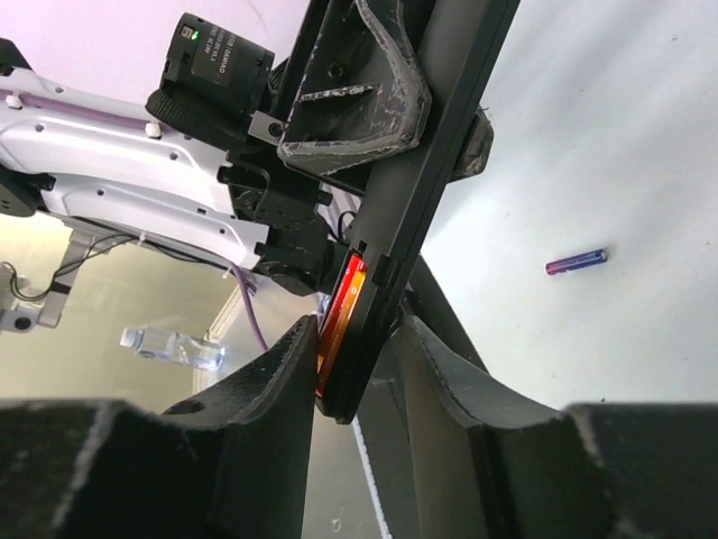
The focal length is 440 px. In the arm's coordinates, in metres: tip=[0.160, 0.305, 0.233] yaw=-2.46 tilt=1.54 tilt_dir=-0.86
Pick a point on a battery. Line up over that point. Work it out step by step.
Battery: pixel (343, 303)
Spot straight below the gripper: (360, 321)
Offset right in the image ≈ 0.006 m (measured parallel to the ground, though from here the point appears left of the landing spot)
Offset up in the image ≈ 0.000 m
Image right, in the arm's axes = (cos(yaw), sin(yaw)) = (cos(-2.46), sin(-2.46)) = (-0.777, -0.630)
Image up, in the arm's axes = (-sin(yaw), cos(yaw)) = (0.630, -0.777)
Move = offset right × image right + offset up × image up = 0.006 × (-0.777, -0.630) + 0.000 × (0.630, -0.777) = (-0.005, -0.004) m
Target = tip + move = (0.160, 0.305) + (-0.005, -0.004) = (0.155, 0.301) m
Distance to move = √((-0.005)² + (-0.004)²) = 0.006 m
Lined up before the move (within 0.02 m)? 0.006 < 0.02, so yes
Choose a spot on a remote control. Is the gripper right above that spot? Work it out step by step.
Remote control: pixel (443, 157)
Spot straight below the gripper: (360, 321)
Offset right in the image ≈ 0.057 m
Offset up in the image ≈ 0.018 m
Image right, in the arm's axes = (cos(yaw), sin(yaw)) = (cos(-2.46), sin(-2.46)) = (-0.777, -0.630)
Image up, in the arm's axes = (-sin(yaw), cos(yaw)) = (0.630, -0.777)
Move = offset right × image right + offset up × image up = 0.057 × (-0.777, -0.630) + 0.018 × (0.630, -0.777) = (-0.033, -0.050) m
Target = tip + move = (0.160, 0.305) + (-0.033, -0.050) = (0.127, 0.255) m
Distance to move = √((-0.033)² + (-0.050)²) = 0.060 m
Lined up (within 0.02 m)? 0.060 ≥ 0.02, so no
